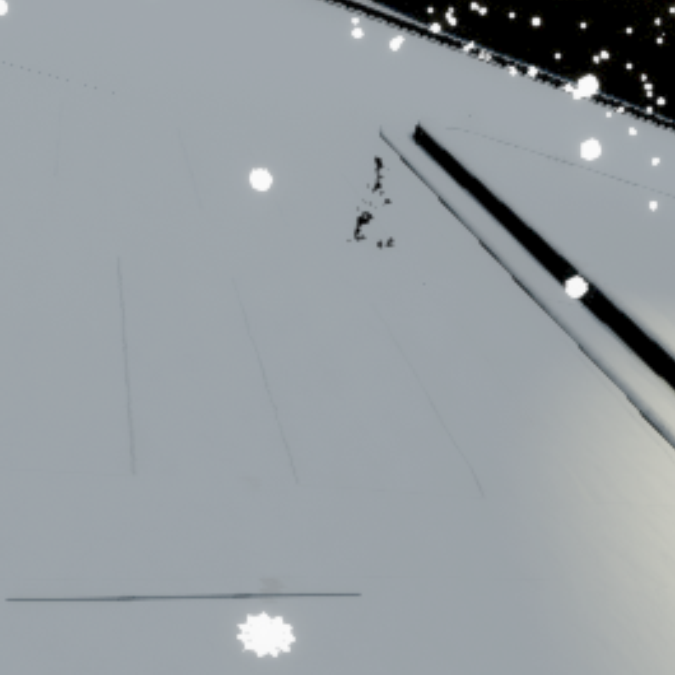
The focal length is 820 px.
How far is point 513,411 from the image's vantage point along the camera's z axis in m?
4.23

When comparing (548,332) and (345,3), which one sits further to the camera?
(345,3)

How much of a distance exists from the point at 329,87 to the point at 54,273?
8145mm

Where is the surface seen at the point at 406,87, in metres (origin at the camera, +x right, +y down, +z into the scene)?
(1.28, -4.17, 14.30)

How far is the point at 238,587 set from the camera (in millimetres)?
2592

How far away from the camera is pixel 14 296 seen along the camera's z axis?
3.90 metres

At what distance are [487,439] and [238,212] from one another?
2.70 meters

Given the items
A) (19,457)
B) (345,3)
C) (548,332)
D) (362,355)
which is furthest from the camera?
(345,3)

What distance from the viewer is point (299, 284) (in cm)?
498

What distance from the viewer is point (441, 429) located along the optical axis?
3.87 metres

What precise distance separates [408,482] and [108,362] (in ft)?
4.34

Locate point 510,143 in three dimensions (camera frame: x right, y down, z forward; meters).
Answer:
(2.33, -2.52, 10.75)

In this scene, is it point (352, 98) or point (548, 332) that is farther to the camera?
point (352, 98)

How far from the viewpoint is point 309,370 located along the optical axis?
4.01 meters

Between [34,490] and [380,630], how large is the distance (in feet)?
3.87

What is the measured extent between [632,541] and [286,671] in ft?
5.88

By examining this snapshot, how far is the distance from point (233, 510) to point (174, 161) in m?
4.00

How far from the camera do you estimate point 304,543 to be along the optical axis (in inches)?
113

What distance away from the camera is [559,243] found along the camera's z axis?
6.64 meters

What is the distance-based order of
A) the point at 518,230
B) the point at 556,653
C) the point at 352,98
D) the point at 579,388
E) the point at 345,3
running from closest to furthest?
1. the point at 556,653
2. the point at 579,388
3. the point at 518,230
4. the point at 352,98
5. the point at 345,3

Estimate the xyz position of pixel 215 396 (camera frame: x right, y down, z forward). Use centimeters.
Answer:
(-48, 26, 360)

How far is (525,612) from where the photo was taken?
2.79 m

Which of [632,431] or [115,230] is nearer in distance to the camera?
[632,431]
